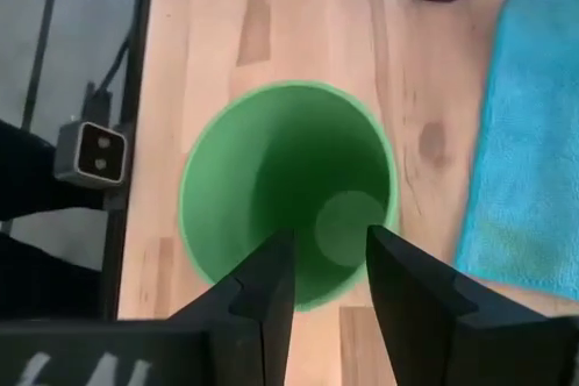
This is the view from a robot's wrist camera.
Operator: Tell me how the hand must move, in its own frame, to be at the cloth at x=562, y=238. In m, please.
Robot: 0.129 m right / 0.045 m down / 0.079 m forward
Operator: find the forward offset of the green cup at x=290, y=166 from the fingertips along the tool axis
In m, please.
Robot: Around 0.098 m
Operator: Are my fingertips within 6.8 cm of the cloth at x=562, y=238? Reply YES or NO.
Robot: NO
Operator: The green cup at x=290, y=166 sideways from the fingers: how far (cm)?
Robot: 1.6 cm left
